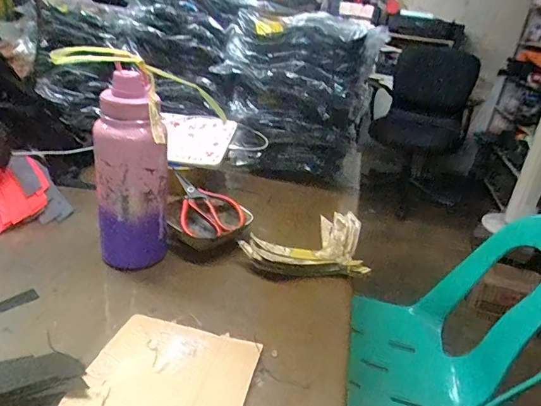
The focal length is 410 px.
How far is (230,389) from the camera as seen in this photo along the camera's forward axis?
415mm

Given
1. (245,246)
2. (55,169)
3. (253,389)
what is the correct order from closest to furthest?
(253,389)
(245,246)
(55,169)

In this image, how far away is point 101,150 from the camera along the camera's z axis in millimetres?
507

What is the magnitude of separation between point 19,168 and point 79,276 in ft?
0.848

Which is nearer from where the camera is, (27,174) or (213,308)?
(213,308)

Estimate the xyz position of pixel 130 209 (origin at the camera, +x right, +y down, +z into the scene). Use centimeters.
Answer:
(-18.3, 0.8, 53.8)

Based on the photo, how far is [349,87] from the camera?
0.883 m

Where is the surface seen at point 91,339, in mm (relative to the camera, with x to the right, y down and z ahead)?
(-197, 150, 452)

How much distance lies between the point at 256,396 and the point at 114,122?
35.3 cm

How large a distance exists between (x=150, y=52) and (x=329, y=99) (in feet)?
1.515

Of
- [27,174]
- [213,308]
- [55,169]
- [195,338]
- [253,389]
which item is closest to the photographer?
[253,389]

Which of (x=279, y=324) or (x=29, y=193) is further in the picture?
(x=29, y=193)

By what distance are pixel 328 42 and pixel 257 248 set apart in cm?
46.9

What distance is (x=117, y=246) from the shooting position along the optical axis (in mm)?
558

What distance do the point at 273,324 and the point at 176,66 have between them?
69.8cm

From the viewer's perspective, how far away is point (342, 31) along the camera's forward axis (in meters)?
0.828

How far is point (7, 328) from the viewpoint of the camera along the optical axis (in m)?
0.453

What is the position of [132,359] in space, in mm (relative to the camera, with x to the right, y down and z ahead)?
(-144, 163, 428)

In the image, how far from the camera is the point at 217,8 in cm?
91.2

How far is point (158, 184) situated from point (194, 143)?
11.92 inches

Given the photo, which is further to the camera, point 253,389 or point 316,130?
point 316,130

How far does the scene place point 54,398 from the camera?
0.377 m

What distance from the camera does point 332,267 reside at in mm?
613
